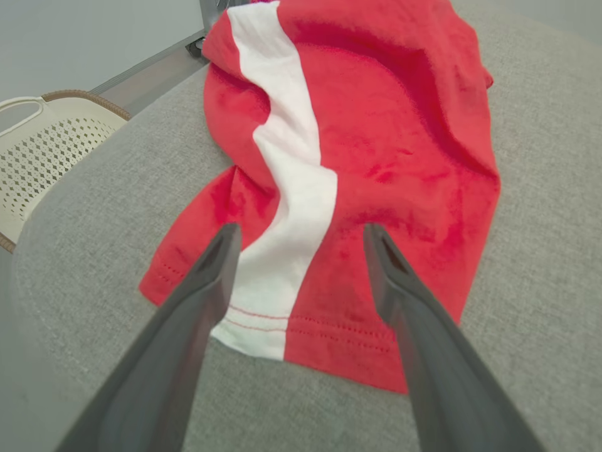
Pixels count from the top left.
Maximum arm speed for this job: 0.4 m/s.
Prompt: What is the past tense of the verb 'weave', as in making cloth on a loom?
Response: Wove

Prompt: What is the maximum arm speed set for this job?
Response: The maximum arm speed is 0.4 m/s.

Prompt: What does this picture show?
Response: A red piece of fabric with a white stripe lies on a grey surface in front of two dark gripper fingers, with part of a cream perforated basket at the left.

Prompt: In this image, is point (x=282, y=132) over 0.33m away from the camera?
Response: nope

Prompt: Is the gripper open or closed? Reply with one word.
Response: Open

Prompt: Need depth of point (x=53, y=265) from the camera. Report lengths in m.
Response: It's 0.156m away.

Prompt: Need depth of point (x=357, y=415) from the camera. Report lengths in m.
Response: Depth: 0.115m.

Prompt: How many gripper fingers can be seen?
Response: Two fingers

